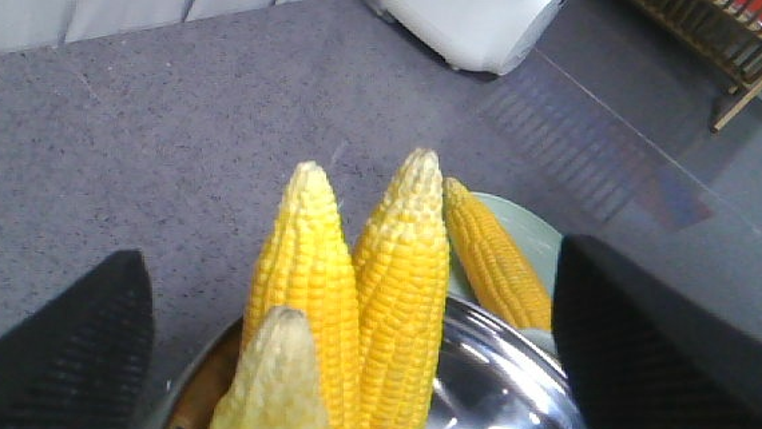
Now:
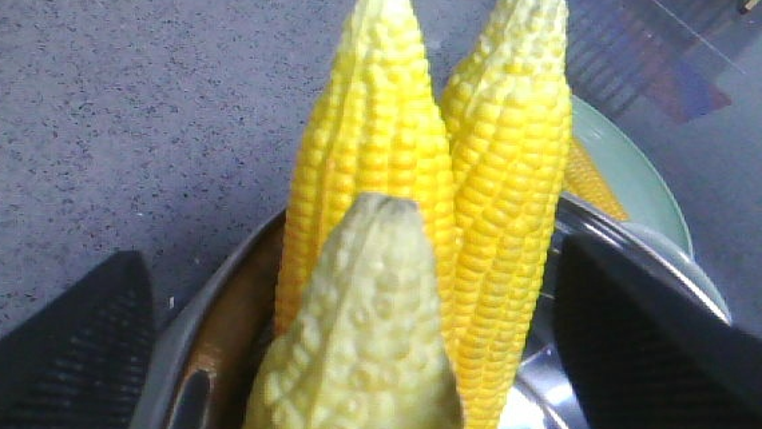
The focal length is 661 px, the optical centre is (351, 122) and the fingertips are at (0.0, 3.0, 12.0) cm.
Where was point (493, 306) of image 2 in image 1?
[394, 389]
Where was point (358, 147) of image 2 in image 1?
[288, 273]
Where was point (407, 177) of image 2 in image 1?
[319, 293]
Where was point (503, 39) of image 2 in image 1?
[397, 196]
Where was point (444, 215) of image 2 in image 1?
[347, 320]
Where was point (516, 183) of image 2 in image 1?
[406, 298]
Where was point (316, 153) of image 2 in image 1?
[262, 275]
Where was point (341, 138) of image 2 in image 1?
[278, 266]
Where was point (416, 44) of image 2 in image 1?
[329, 205]
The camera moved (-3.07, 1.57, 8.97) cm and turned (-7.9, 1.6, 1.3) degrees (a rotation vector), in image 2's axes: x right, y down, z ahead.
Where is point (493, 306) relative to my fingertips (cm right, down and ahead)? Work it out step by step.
Same point in image 1: (394, 389)
Lens distortion: small
Corrected for the turn = (394, 389) rotated by (7.9, -1.6, -1.3) degrees = (379, 287)
Disparity in x = 379 − 493 = -114 px
Pixels from centre = 379 − 351 = 28 px
Depth = (focal length × move right − pixels from centre × move ahead) ÷ disparity = (661 × (-3.07) − 28 × 8.97) ÷ (-114) = (-2029.27 − 251.16) ÷ (-114) = -2280.43 ÷ (-114) = 20.0 cm
Right of the camera = (x − centre x) × depth ÷ focal length = (493 − 351) × 20.0 ÷ 661 = 4.3 cm
Down from the camera = (y − centre y) × depth ÷ focal length = (306 − 122) × 20.0 ÷ 661 = 5.6 cm
From the fingertips = (right, down, depth) − fingertips = (4.3, 5.6, 20.0) − (0.0, 3.0, 12.0) = (4.3, 2.6, 8.0) cm
Would closing now pinch that exact spot? no
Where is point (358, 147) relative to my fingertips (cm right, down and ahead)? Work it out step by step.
Same point in image 1: (288, 273)
Lens distortion: small
Corrected for the turn = (288, 273) rotated by (7.9, -1.6, -1.3) degrees = (273, 181)
Disparity in x = 273 − 358 = -85 px
Pixels from centre = 273 − 351 = -78 px
Depth = (focal length × move right − pixels from centre × move ahead) ÷ disparity = (661 × (-3.07) − (-78) × 8.97) ÷ (-85) = (-2029.27 − (-699.66)) ÷ (-85) = -1329.61 ÷ (-85) = 15.6 cm
Right of the camera = (x − centre x) × depth ÷ focal length = (358 − 351) × 15.6 ÷ 661 = 0.2 cm
Down from the camera = (y − centre y) × depth ÷ focal length = (147 − 122) × 15.6 ÷ 661 = 0.6 cm
From the fingertips = (right, down, depth) − fingertips = (0.2, 0.6, 15.6) − (0.0, 3.0, 12.0) = (0.2, -2.4, 3.6) cm
Would closing now pinch that exact spot? no
